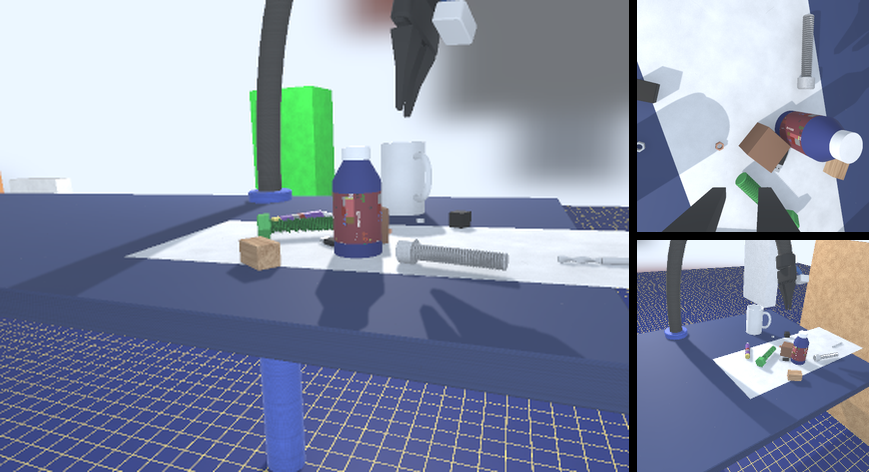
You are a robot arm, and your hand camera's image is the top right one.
Question: How far into the scene is the nut at 719,148, counting from the camera?
Answer: 0.236 metres

Question: Give me the range from the camera to the block at 644,91.
Answer: 0.187 metres

Question: Would the cube at 764,146 be farther from the viewpoint than pixel 807,104?
Answer: No

